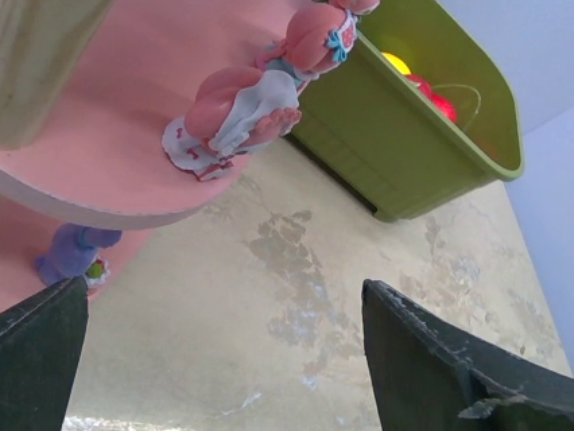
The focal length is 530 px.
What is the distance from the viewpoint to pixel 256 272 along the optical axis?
1.690ft

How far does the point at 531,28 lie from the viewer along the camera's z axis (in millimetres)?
887

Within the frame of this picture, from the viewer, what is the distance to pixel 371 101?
562mm

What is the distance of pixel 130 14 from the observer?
270 millimetres

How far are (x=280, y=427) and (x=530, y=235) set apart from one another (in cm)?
75.7

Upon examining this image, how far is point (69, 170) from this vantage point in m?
0.204

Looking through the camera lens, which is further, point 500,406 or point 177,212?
point 177,212

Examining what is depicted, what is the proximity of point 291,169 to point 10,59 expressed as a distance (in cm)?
48.2

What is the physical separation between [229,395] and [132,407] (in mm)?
87

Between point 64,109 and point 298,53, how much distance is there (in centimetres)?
13.8

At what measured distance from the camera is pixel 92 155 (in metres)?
0.214

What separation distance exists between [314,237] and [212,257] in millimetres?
149

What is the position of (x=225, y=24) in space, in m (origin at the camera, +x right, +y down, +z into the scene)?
(-0.038, -0.119, 0.323)

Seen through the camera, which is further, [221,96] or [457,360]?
[221,96]

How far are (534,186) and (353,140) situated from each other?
0.606 meters

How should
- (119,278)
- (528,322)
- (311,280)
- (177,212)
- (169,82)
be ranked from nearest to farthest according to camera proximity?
(177,212), (169,82), (119,278), (311,280), (528,322)

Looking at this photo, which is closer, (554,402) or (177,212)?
(554,402)

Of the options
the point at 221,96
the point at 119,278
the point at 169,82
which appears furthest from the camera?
the point at 119,278

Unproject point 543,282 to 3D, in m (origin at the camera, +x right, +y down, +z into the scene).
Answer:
(0.463, 0.120, 0.980)

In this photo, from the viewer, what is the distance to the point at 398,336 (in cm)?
11.8

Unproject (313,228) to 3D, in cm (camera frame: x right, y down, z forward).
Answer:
(2.9, 1.4, 60.2)

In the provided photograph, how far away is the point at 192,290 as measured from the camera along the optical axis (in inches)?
17.92

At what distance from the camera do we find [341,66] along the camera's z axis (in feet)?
1.783
